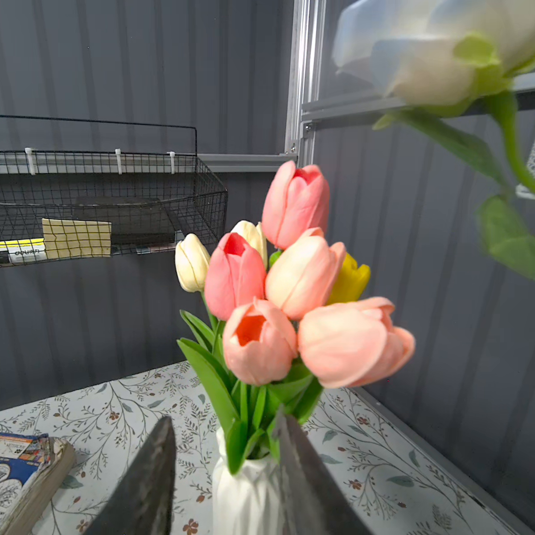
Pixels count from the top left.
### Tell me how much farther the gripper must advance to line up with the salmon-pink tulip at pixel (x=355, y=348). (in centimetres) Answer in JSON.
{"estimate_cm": 2.5}

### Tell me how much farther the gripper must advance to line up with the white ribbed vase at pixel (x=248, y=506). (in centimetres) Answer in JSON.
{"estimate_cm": 5.5}

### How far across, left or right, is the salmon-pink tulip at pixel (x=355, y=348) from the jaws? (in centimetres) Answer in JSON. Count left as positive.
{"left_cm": -4.6}

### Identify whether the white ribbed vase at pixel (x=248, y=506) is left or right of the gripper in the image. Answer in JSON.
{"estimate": "right"}

